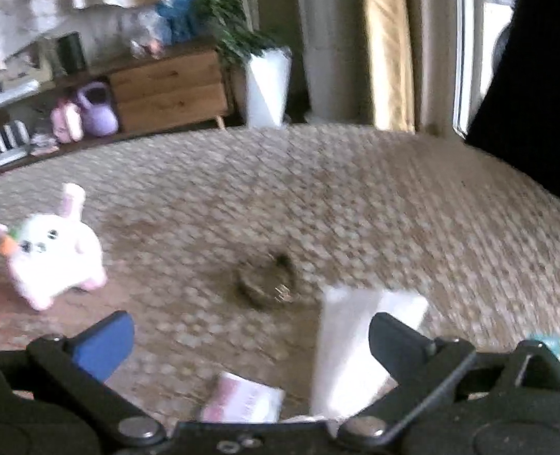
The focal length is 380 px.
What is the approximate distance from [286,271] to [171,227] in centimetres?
17.0

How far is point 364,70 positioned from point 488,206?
4.112ft

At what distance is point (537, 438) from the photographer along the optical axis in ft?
0.153

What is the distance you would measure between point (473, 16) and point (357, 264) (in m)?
1.446

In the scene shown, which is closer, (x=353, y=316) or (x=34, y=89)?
(x=353, y=316)

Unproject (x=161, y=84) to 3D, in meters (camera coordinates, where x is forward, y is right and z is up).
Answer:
(1.567, -0.520, 0.638)

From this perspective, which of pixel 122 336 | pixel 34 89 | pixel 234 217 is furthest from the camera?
pixel 34 89

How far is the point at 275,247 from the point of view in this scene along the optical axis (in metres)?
0.408

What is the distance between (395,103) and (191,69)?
0.891m

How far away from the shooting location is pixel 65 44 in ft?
5.136

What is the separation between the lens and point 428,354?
9.4 centimetres

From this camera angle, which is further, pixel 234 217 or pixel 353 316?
pixel 234 217

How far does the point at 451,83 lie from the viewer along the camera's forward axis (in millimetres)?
1399

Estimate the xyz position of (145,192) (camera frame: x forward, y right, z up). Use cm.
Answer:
(53.5, -19.5, 5.1)

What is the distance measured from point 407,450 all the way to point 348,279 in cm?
31.4

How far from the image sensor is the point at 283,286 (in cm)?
35.5

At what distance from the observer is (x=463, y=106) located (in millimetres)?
1459

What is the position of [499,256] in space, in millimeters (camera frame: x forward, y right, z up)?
(355, 230, -30)

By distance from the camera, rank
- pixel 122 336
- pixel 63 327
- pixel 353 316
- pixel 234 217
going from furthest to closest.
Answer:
pixel 234 217 → pixel 63 327 → pixel 353 316 → pixel 122 336

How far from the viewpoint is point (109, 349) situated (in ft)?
0.355

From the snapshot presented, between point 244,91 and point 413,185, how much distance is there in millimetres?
1387

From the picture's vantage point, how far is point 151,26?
4.959 ft

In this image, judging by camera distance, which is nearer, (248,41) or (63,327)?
(63,327)
